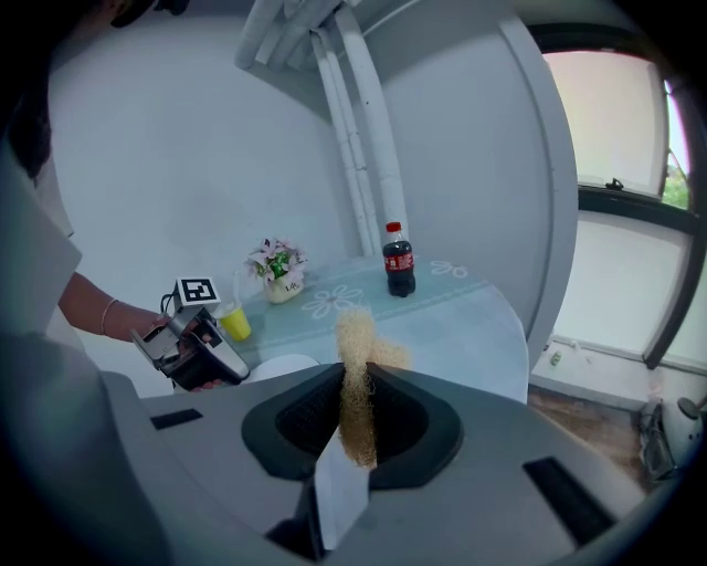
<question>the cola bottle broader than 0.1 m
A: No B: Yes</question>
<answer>A</answer>
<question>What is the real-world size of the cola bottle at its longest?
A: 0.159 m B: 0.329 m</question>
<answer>A</answer>
